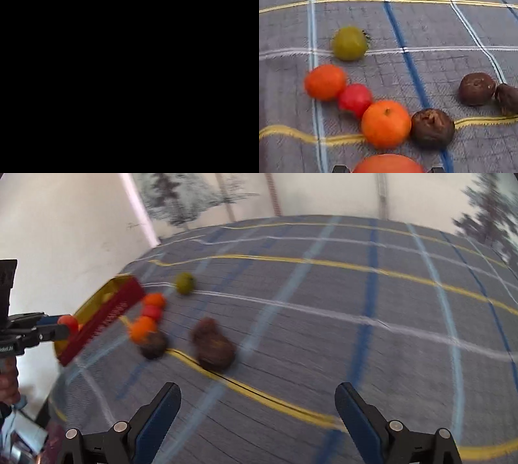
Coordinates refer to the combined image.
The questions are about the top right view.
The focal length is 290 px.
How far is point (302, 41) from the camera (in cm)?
30.7
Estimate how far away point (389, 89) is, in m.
0.285
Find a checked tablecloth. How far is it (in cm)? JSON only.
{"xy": [480, 157], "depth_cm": 24.6}
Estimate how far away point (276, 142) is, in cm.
21.2
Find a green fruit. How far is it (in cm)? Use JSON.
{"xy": [349, 42], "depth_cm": 28.8}
